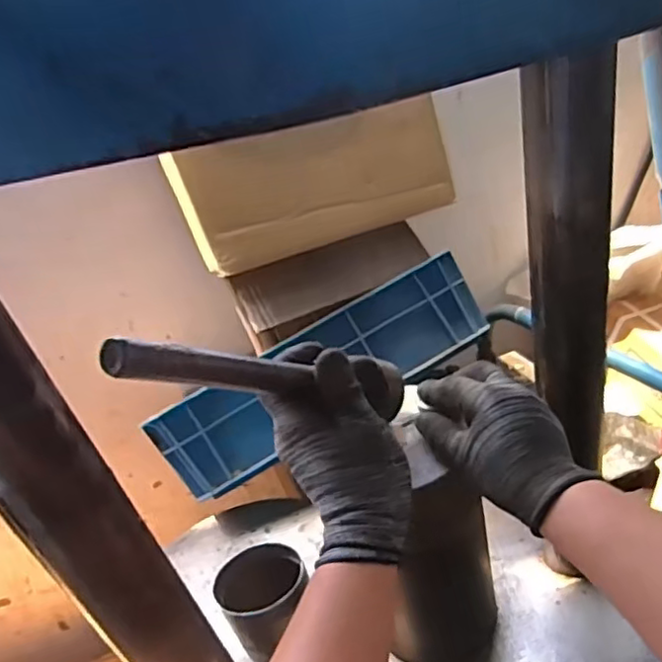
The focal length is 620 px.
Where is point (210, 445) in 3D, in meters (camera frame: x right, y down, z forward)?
(-0.136, 0.140, 0.776)

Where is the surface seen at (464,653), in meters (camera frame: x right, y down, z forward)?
(0.129, 0.320, 0.564)

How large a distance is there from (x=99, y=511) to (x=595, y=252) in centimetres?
39.2

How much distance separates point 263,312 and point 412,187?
0.237m

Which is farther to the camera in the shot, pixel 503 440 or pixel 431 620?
pixel 431 620

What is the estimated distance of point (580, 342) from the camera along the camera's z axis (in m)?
0.492

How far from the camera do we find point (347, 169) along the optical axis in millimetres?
804

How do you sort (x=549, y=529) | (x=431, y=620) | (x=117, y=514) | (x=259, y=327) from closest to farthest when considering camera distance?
(x=549, y=529), (x=117, y=514), (x=431, y=620), (x=259, y=327)

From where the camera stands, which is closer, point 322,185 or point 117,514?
point 117,514

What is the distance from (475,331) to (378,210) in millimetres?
188

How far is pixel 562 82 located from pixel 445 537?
13.86 inches

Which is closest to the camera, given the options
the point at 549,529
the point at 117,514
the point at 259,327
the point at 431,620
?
the point at 549,529

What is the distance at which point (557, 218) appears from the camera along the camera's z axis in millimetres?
449

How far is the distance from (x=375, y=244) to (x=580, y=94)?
1.488 ft

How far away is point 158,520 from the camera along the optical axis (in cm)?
109.9

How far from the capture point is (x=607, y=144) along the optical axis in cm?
43.8

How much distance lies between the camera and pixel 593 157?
17.08 inches

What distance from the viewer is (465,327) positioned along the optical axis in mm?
801

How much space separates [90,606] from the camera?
451mm

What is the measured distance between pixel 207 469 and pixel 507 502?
0.445 meters

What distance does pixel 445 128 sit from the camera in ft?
3.439

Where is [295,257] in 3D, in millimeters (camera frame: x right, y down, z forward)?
(-35, -85, 845)

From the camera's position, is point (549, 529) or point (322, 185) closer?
point (549, 529)
